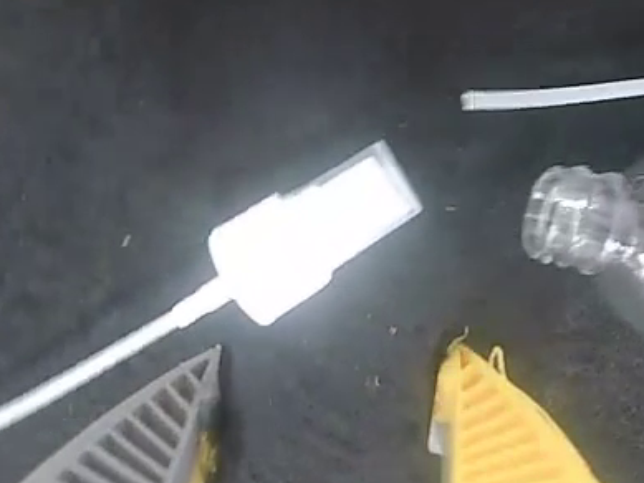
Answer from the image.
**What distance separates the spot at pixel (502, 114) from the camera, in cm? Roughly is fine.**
Approx. 16 cm.

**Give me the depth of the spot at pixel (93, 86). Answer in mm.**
Approx. 168 mm.

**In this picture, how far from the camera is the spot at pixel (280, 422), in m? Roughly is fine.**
Approx. 0.20 m.

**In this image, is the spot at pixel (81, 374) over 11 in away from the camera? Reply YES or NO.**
NO.

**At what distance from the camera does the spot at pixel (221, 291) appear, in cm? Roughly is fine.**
Approx. 18 cm.

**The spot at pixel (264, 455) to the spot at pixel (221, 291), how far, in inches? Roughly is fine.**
Approx. 2 in.

